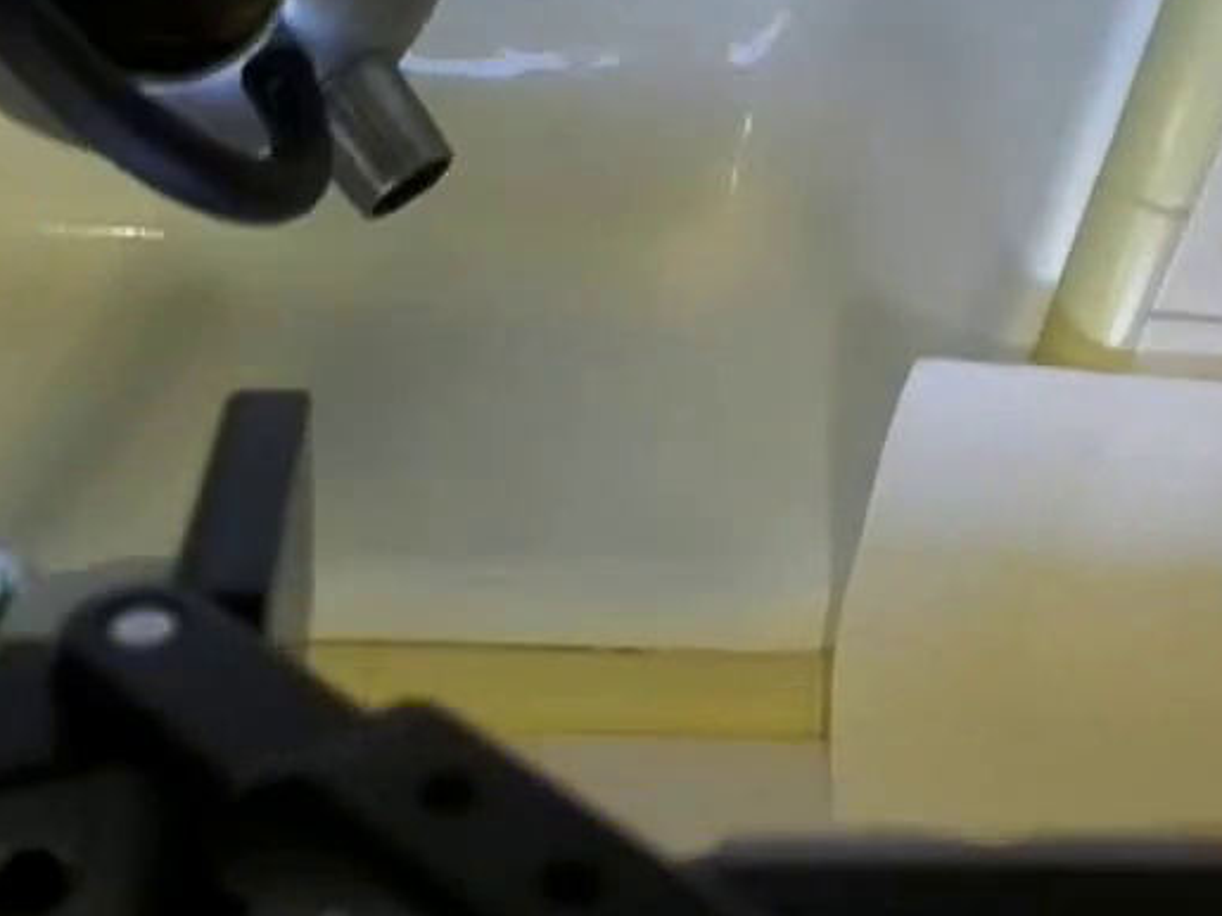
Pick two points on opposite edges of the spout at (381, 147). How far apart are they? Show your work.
Actual size ≈ 4.3 cm
Edges: (338, 74), (412, 198)
Apparent size = sqrt((412 - 338)^2 + (198 - 74)^2) = 144 px
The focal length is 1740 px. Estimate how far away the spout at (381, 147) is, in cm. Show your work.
Distance = focal length * actual size / apparent size = 1740 * 4.3 / 144 = 52.0 cm
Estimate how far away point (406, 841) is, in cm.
8.7
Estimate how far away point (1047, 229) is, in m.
0.52
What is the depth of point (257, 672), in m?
0.11
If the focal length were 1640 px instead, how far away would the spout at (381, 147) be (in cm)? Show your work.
Distance = focal length * actual size / apparent size = 1640 * 4.3 / 144 = 49.0 cm
